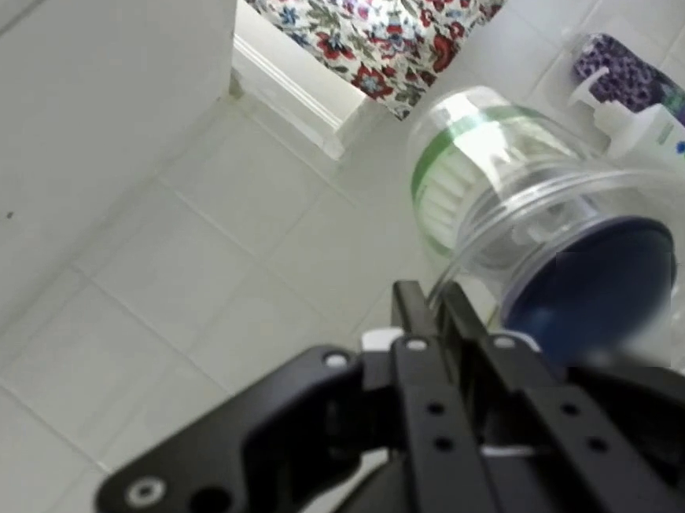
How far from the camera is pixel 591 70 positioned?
2.226ft

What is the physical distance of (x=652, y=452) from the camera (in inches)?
4.40

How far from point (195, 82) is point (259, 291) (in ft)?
0.646

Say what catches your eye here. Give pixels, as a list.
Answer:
- clear cup [527,184]

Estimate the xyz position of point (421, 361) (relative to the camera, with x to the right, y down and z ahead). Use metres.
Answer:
(0.016, 0.022, 0.121)

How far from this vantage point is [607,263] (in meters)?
0.169

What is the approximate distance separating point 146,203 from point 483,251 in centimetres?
44.0

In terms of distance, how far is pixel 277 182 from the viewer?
581 mm

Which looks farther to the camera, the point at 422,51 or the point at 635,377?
the point at 422,51

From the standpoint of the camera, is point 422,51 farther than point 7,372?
Yes

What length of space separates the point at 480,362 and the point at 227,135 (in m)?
0.499

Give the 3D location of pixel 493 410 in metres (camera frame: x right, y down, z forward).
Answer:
(0.031, 0.032, 0.120)

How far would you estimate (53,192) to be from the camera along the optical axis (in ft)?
1.319

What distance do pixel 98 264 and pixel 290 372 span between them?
45.3 centimetres

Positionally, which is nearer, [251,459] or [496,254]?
[251,459]

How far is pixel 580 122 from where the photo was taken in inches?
27.69

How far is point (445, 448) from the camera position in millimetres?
88

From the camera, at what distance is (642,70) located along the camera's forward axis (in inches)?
26.95
